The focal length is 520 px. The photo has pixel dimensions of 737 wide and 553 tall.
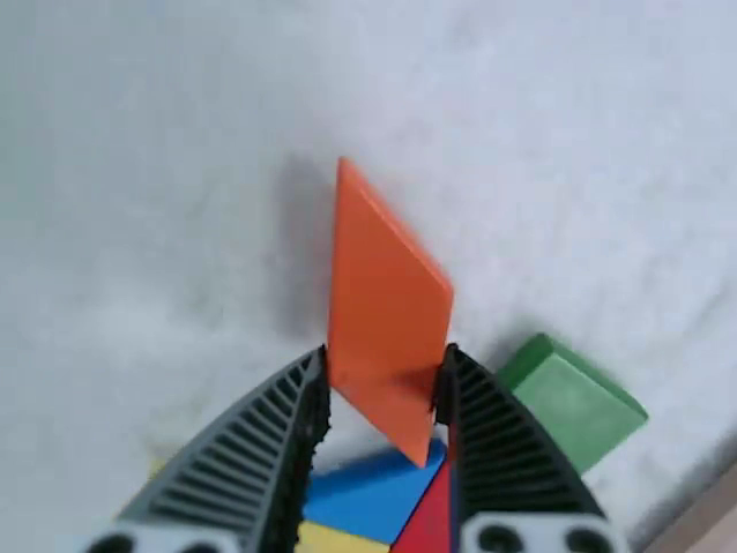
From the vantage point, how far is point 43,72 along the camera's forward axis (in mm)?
103

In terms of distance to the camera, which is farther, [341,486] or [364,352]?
[341,486]

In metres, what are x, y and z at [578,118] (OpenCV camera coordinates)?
(0.043, -0.033, 0.108)

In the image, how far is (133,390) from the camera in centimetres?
13.3

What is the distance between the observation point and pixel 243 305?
12.4 centimetres

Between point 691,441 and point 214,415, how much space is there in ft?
0.42

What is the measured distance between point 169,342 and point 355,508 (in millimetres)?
65

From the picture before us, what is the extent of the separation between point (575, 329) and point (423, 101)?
2.61 inches

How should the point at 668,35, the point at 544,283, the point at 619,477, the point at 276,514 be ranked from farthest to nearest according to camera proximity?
the point at 619,477
the point at 544,283
the point at 668,35
the point at 276,514

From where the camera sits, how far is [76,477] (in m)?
0.14

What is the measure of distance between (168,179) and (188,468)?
0.06 metres

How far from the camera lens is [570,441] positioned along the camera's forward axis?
131 mm

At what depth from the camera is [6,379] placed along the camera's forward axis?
132 millimetres

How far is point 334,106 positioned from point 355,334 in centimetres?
4.7

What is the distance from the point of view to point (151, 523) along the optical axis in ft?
0.25

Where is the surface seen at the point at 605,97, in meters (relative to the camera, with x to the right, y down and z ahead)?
(0.048, -0.036, 0.106)

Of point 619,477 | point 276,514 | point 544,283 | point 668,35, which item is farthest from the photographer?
point 619,477

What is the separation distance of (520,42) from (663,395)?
96 millimetres

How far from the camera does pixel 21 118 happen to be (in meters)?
0.11

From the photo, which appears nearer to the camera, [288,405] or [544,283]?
[288,405]

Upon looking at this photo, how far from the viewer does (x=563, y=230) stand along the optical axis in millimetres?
118

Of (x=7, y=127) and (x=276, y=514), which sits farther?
(x=7, y=127)

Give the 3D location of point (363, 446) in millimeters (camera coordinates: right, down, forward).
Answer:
(-1, 46, 141)
